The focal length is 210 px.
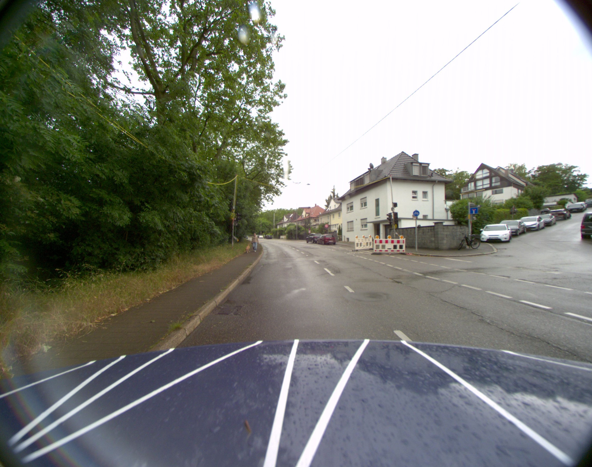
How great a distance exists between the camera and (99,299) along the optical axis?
3668 mm

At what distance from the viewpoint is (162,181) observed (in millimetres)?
5677

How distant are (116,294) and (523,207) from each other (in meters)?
47.3

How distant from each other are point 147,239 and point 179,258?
7.66 ft

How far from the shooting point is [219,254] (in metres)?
11.4

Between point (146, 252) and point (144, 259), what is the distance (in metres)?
0.45

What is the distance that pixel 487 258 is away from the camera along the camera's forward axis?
37.4 feet

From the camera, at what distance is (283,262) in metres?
12.2

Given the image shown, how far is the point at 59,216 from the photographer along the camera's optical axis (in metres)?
3.70

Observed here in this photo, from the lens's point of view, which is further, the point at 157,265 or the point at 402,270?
the point at 402,270

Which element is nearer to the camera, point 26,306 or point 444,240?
point 26,306

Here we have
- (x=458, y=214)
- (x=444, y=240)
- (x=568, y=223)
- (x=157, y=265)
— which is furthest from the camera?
(x=568, y=223)

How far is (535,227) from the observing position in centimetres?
2281

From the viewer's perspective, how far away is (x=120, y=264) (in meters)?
5.73

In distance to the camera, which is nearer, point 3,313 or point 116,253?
point 3,313

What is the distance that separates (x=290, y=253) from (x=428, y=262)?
31.9 feet

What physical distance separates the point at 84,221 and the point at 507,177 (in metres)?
71.9

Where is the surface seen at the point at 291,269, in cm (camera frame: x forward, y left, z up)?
(973, 28, -159)

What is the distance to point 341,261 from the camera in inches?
473

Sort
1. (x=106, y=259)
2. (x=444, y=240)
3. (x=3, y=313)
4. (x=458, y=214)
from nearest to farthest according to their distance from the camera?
(x=3, y=313), (x=106, y=259), (x=444, y=240), (x=458, y=214)

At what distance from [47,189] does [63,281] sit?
7.42 feet

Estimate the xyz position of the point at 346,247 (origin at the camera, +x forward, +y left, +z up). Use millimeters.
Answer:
(22965, -5437, -1323)

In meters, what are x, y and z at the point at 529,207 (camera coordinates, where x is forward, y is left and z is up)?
(31.90, -35.62, 4.40)
